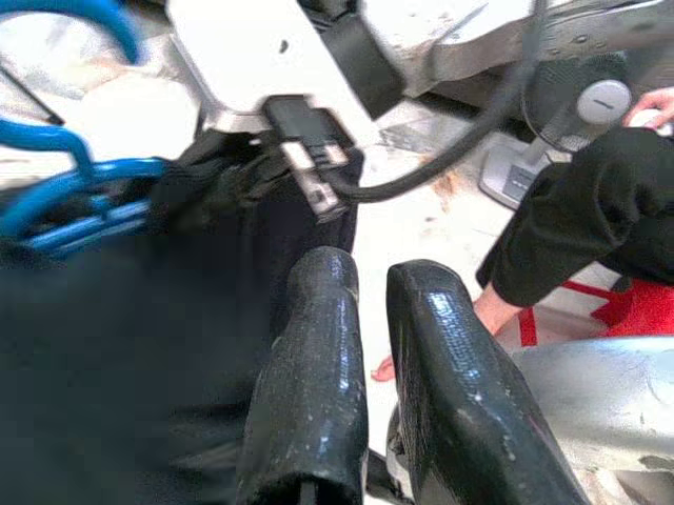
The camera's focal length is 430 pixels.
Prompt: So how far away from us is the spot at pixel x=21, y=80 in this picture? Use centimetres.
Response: 113.1 centimetres

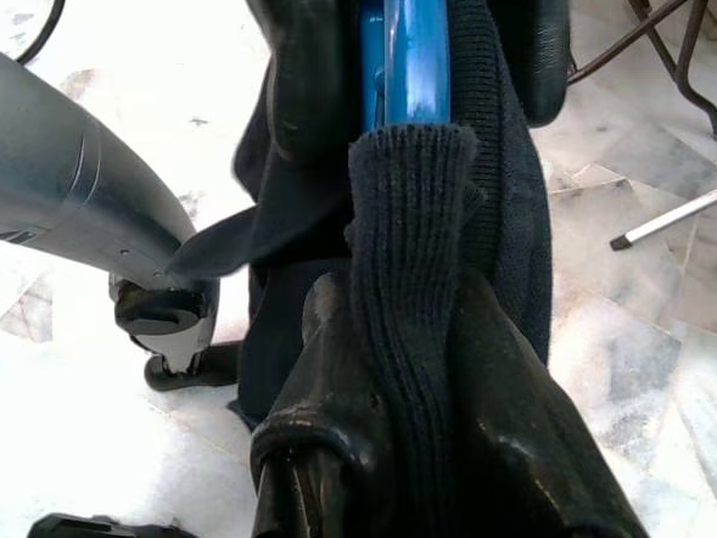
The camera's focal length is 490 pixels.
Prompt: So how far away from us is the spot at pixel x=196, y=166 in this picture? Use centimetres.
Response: 91.7 centimetres

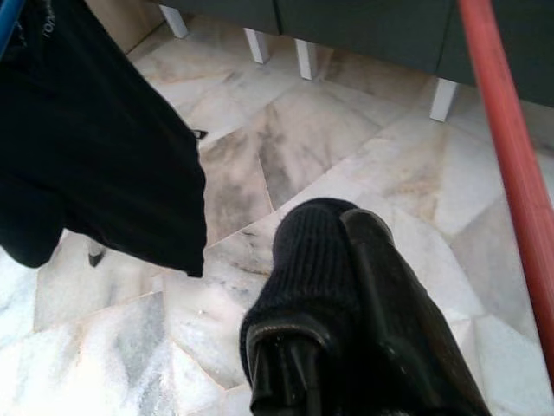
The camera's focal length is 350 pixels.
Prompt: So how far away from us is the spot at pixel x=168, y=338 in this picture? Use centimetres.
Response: 77.9 centimetres

